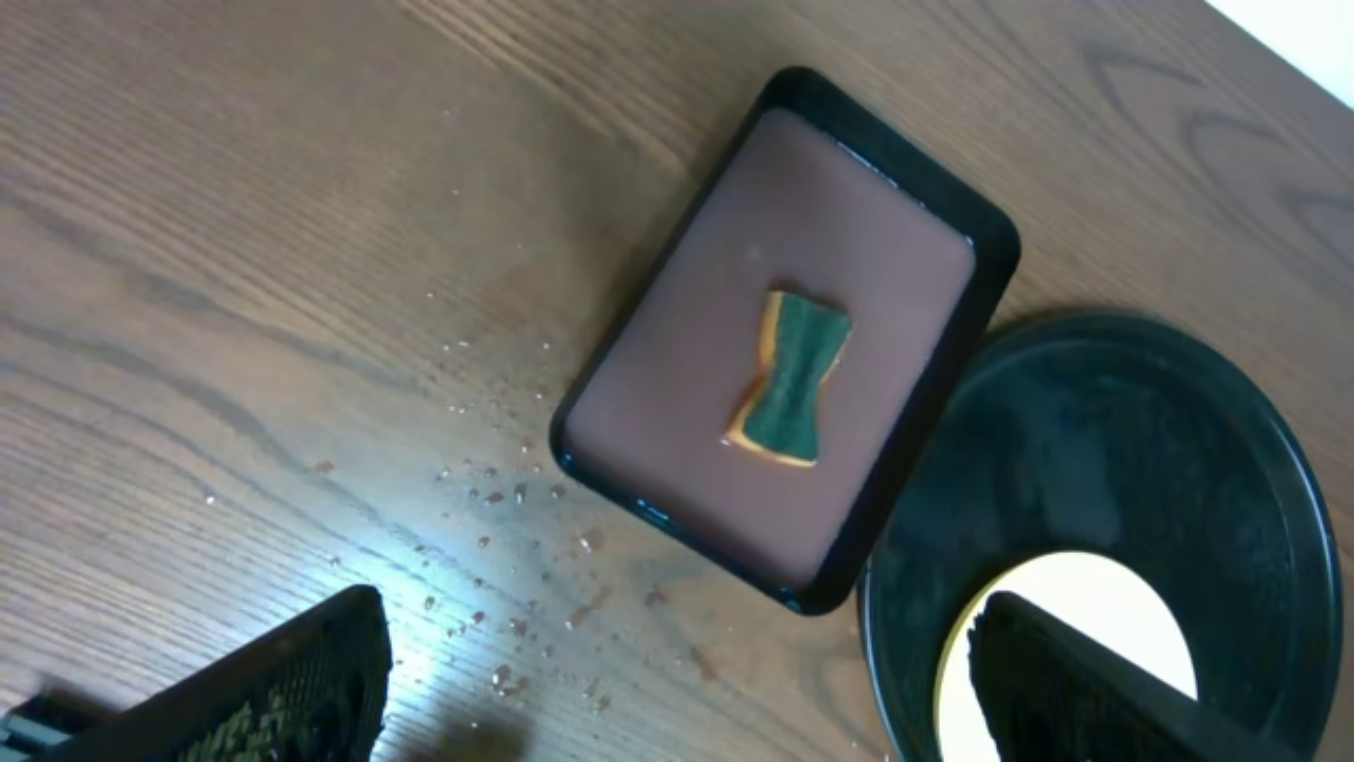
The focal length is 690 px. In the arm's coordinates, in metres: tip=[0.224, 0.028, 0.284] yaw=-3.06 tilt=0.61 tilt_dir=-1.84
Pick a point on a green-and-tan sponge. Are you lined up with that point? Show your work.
Green-and-tan sponge: pixel (807, 329)
Going straight down, the gripper lands at: (550, 501)
Error right in the picture ~ 0.141 m
Error up in the picture ~ 0.099 m
Picture right, in the arm's axes = (cos(yaw), sin(yaw)) = (cos(-3.06), sin(-3.06)) = (-0.997, -0.082)
Picture up, in the arm's axes = (-sin(yaw), cos(yaw)) = (0.082, -0.997)
Move = error right * picture right + error up * picture up = 0.141 * (-0.997, -0.082) + 0.099 * (0.082, -0.997) = (-0.132, -0.110) m
Goal = tip + move = (0.224, 0.028) + (-0.132, -0.110) = (0.092, -0.082) m
Distance to move = sqrt((-0.132)**2 + (-0.110)**2) = 0.172 m
Lined up (within 0.02 m)? 0.172 >= 0.02, so no
